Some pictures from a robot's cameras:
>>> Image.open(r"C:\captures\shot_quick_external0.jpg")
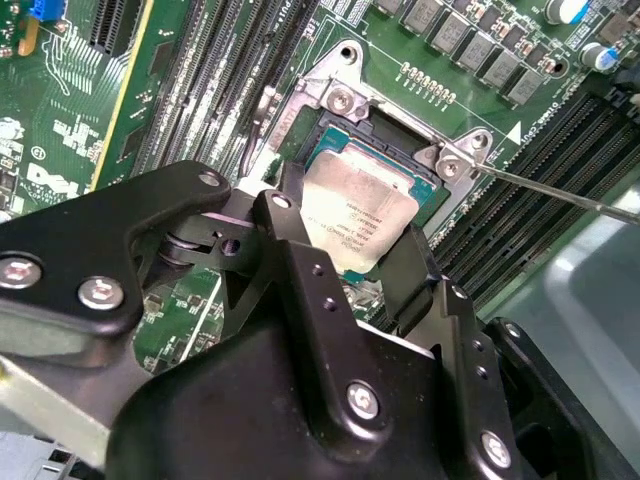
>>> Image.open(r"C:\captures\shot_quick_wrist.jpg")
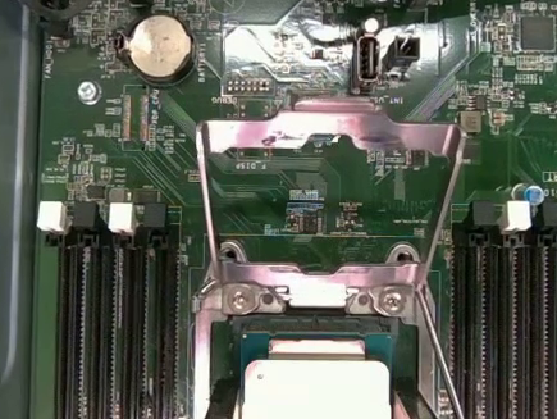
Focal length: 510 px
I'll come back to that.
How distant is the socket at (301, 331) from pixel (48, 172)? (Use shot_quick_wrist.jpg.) Approximately 9.6 cm
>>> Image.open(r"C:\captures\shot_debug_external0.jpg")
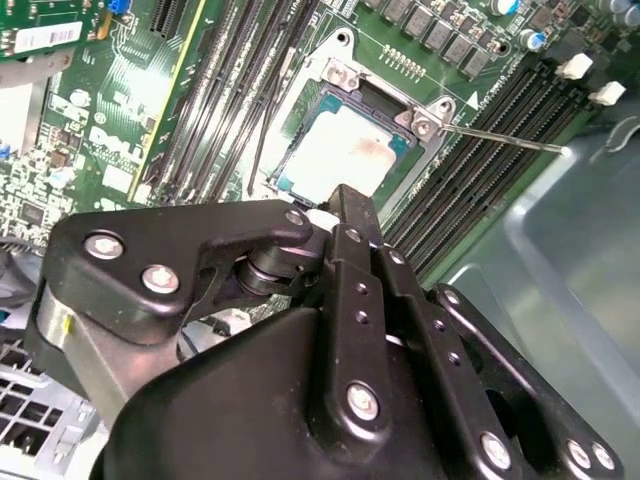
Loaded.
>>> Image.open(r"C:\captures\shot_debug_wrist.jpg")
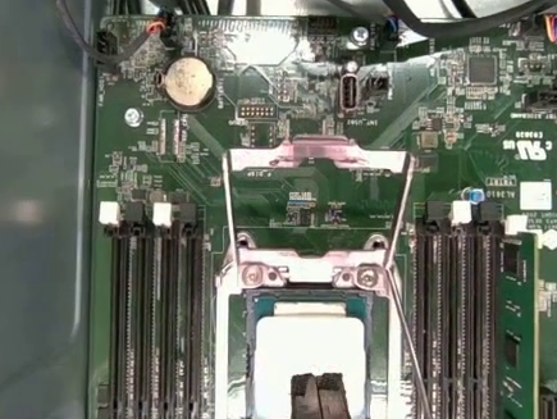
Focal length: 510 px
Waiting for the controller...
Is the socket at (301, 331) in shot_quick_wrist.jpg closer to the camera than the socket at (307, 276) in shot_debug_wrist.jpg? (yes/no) Yes
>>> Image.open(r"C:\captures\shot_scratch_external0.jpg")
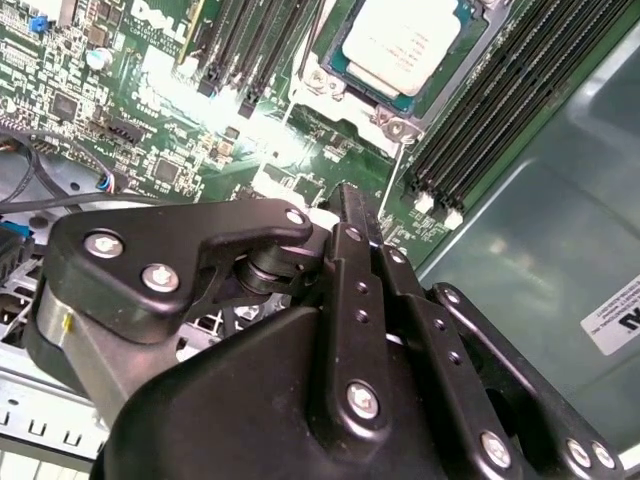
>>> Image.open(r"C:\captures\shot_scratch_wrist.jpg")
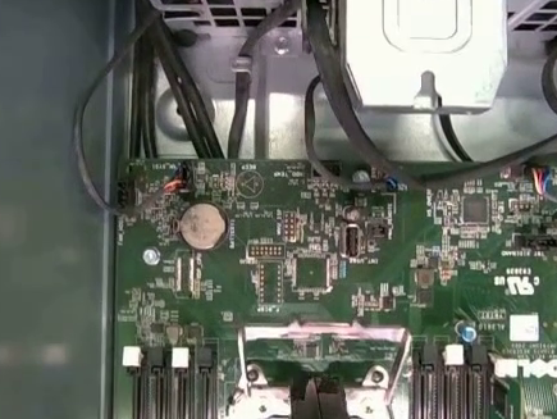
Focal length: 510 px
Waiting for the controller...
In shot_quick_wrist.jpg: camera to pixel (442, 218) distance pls Approximately 16.3 cm
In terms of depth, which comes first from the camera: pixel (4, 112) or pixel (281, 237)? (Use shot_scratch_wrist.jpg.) Pixel (4, 112)
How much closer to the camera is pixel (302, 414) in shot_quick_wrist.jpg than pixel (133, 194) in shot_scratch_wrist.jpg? 8.1 cm
